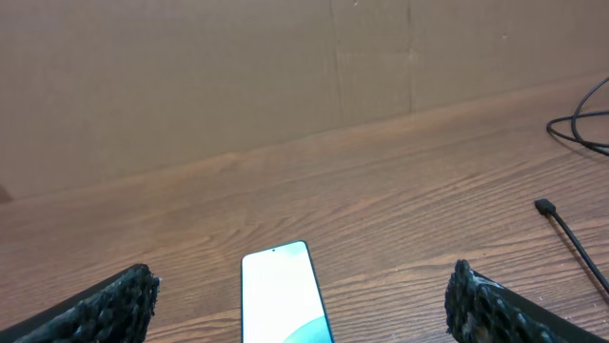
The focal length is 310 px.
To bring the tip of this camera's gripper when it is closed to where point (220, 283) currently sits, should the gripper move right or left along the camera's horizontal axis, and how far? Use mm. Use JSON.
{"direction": "left", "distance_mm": 89}

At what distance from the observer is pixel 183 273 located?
13.72 inches

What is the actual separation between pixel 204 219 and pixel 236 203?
0.051m

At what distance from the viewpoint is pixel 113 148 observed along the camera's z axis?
58.3cm

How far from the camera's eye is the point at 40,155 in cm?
56.8

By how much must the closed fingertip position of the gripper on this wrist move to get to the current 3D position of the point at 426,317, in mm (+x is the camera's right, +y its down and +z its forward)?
(102, 88, 161)

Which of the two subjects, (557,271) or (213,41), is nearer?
(557,271)

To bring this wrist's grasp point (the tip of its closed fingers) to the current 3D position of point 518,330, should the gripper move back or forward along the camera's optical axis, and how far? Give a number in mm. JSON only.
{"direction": "back", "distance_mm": 27}

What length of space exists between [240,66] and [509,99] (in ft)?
1.749

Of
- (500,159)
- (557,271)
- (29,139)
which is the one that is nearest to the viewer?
(557,271)

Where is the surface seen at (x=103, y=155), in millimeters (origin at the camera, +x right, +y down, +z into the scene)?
(-386, -31, 586)

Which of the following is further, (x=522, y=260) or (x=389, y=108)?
(x=389, y=108)

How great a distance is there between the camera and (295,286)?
295 millimetres

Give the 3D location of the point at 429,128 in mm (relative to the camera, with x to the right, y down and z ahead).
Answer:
(227, -80, 564)

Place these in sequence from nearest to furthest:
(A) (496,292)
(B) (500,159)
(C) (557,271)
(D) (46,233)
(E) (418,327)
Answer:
(A) (496,292) < (E) (418,327) < (C) (557,271) < (B) (500,159) < (D) (46,233)

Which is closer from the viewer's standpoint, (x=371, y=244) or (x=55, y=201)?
(x=371, y=244)

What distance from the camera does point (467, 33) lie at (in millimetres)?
590

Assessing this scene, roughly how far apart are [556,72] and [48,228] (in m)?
1.008

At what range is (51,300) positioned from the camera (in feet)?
1.138

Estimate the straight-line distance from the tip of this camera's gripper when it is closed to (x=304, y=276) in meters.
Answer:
0.219

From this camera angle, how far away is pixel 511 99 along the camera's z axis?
615mm

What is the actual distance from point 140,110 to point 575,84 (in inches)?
33.81

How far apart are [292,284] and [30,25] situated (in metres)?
0.566

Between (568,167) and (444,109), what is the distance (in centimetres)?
27.0

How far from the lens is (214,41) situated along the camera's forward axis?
529mm

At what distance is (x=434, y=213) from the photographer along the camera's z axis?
1.195ft

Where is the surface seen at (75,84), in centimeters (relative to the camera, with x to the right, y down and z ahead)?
(-39.4, -15.0, 52.5)
